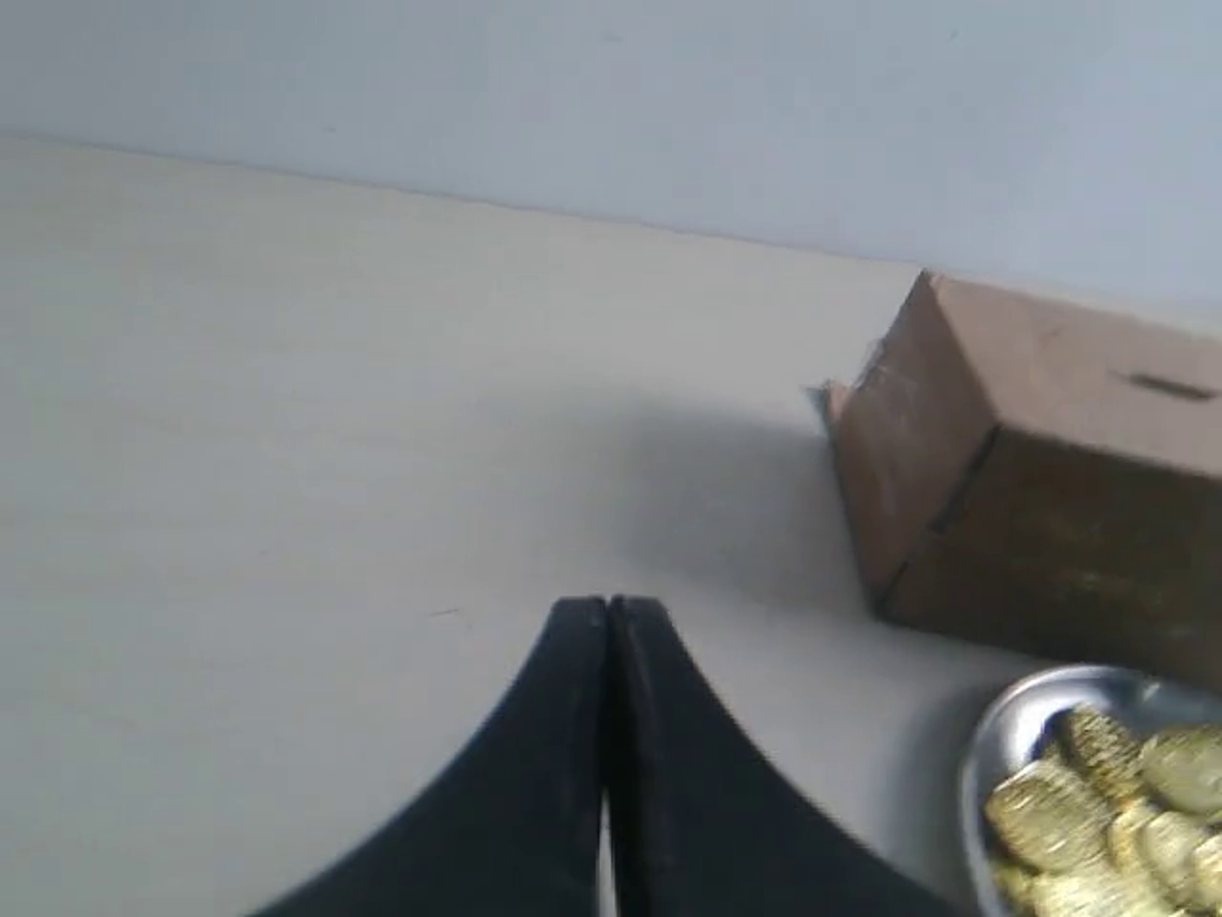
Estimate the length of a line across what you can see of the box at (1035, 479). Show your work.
True span ~ 16.7 cm
Endpoints: (1001, 644), (1072, 306)
Span in the image = sqrt((1072 - 1001)**2 + (644 - 306)**2) = 345 px
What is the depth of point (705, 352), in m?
0.57
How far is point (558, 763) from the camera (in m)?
0.08
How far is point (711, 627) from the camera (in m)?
0.39
